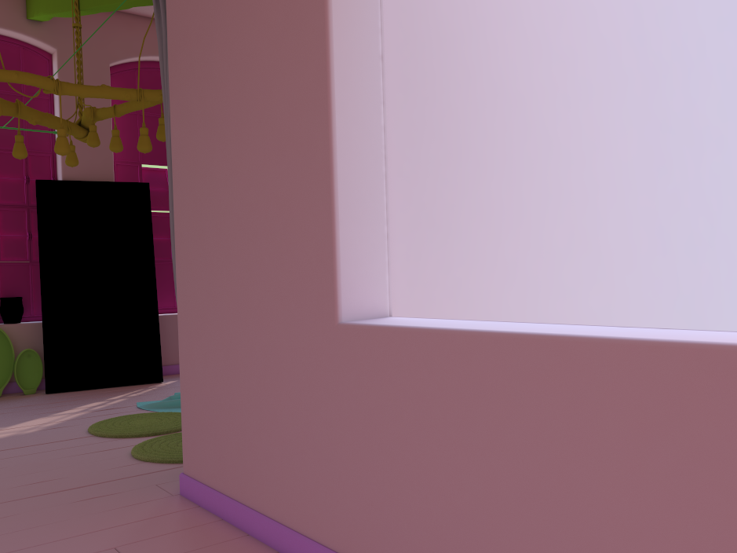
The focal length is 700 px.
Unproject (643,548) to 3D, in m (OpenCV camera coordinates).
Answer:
(0.60, 0.60, 1.51)

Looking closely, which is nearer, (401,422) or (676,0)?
(401,422)

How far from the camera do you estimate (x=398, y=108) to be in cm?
269

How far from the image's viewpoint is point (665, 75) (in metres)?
3.88

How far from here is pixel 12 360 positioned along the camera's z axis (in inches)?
273

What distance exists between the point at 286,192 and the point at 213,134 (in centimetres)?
69

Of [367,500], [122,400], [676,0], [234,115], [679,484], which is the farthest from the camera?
[122,400]

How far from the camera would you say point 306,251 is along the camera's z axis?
100 inches

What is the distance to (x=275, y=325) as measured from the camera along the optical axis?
275cm

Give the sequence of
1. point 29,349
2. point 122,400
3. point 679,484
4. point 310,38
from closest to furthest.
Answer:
point 679,484 < point 310,38 < point 122,400 < point 29,349

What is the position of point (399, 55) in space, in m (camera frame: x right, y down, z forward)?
(0.12, -0.85, 2.70)

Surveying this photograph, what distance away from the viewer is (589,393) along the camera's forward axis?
5.27 ft

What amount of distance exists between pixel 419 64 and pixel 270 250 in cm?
94

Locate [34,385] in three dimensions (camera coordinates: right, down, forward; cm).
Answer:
(-338, 110, 706)

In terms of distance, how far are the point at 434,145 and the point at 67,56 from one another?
6145 millimetres

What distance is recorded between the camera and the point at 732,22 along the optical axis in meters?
4.38

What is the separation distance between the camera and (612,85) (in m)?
3.57

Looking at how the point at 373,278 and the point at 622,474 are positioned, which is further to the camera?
the point at 373,278

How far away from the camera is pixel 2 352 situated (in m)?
6.99

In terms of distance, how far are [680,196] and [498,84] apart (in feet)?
5.16

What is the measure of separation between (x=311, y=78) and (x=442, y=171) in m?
0.67

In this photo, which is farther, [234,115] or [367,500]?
[234,115]

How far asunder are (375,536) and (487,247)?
1302mm
